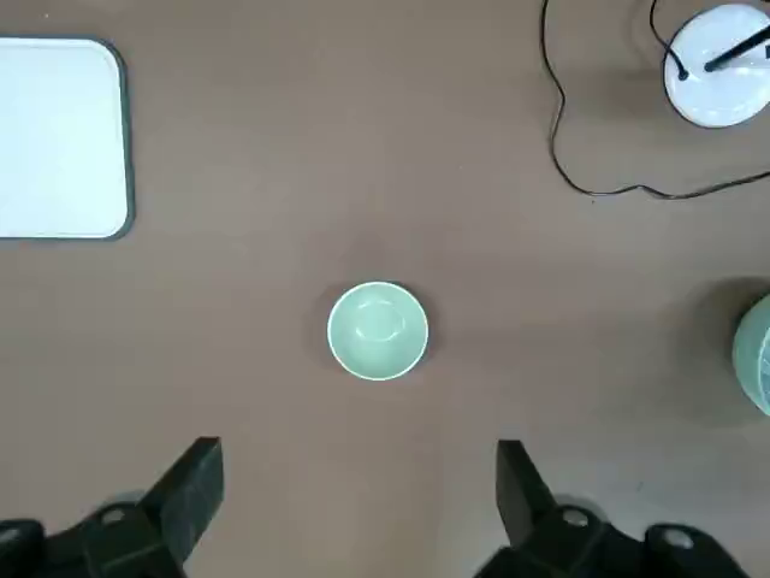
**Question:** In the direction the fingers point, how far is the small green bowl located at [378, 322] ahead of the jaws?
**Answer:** The small green bowl located at [378, 322] is 17.5in ahead.

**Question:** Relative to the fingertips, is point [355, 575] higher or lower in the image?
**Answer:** In the image, point [355, 575] appears lower than the fingertips.

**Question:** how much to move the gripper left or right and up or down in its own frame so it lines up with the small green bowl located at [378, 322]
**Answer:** To line the gripper up with the small green bowl located at [378, 322] in its own frame, it should move 0.4in to the left and 1.6in down.

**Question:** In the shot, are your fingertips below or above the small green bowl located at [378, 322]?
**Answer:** The fingertips appear below the small green bowl located at [378, 322] in the shot.

